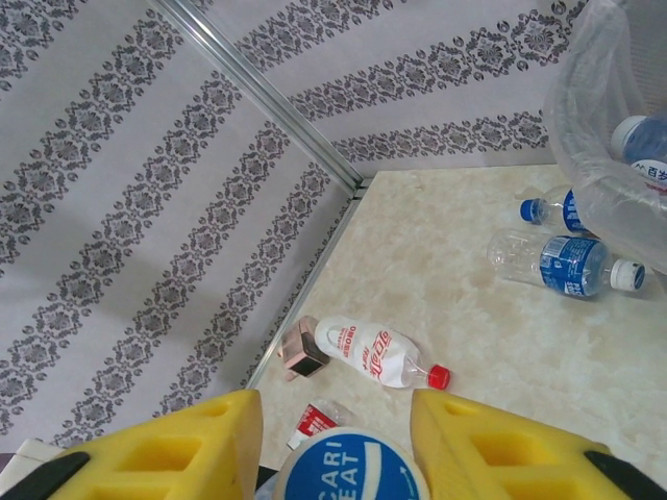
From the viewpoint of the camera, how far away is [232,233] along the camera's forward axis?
2.704 ft

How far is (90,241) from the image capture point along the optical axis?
2.213 ft

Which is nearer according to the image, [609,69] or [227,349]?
[609,69]

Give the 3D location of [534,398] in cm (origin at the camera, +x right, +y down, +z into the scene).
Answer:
(22.1, 15.9, 44.9)

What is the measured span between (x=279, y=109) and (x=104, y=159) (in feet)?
1.111

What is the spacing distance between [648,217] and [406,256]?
502 millimetres

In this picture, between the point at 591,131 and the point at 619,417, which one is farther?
the point at 619,417

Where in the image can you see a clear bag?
[594, 125]

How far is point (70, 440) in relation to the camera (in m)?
0.697

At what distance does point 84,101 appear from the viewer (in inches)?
25.28

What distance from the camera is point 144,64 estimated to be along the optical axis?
0.685 m

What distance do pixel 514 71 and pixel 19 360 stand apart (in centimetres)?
82.7

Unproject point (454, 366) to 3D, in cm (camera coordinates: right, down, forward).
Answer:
(15.8, 14.6, 53.3)

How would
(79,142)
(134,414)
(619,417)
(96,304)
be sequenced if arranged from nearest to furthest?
(619,417) < (79,142) < (96,304) < (134,414)

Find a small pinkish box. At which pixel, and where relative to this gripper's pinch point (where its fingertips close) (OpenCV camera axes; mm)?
(302, 352), offset (-51, 123, 567)

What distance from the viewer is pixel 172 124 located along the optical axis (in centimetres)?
72.6

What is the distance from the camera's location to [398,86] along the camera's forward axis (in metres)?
0.624

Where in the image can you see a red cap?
(439, 377)

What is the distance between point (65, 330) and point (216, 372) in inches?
11.42

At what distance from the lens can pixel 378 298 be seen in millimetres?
690
